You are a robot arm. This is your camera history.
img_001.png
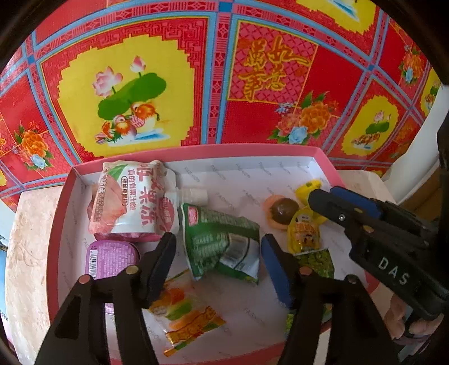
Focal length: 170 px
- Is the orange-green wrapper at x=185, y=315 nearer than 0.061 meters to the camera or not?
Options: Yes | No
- No
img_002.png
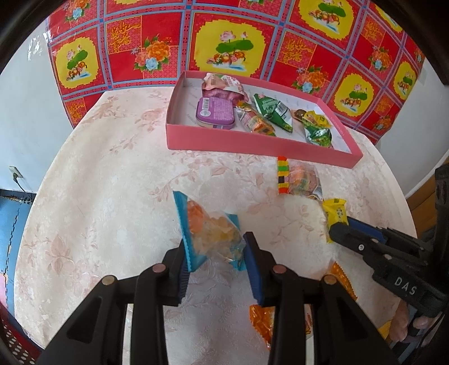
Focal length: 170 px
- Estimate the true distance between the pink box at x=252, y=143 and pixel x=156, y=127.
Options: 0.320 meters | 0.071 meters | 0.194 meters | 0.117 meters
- 0.117 meters
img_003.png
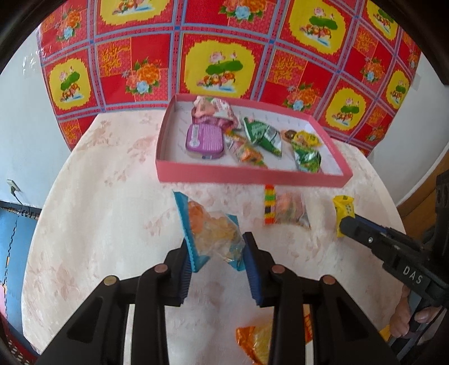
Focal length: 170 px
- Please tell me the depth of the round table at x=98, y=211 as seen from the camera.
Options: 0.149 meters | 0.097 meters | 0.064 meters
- 0.149 meters
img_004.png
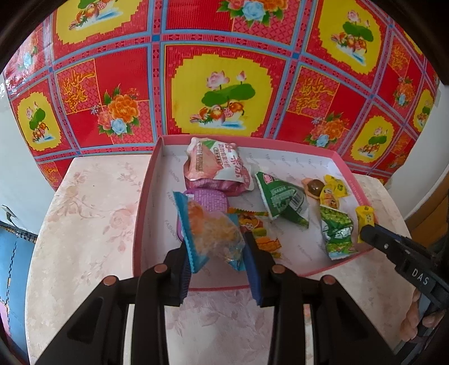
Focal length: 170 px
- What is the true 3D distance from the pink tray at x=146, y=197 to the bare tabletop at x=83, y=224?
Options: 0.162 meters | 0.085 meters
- 0.085 meters
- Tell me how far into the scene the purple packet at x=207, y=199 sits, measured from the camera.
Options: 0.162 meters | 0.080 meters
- 0.162 meters
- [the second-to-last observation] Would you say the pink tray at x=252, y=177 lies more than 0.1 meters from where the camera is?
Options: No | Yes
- Yes
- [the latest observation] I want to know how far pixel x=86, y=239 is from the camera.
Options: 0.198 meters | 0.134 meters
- 0.134 meters
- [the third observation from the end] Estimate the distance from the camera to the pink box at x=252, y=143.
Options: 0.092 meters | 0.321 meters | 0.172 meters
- 0.172 meters
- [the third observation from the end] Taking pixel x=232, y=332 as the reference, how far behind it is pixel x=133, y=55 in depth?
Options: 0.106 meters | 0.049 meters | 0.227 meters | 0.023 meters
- 0.106 meters
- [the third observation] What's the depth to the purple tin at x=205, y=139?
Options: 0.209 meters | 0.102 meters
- 0.209 meters
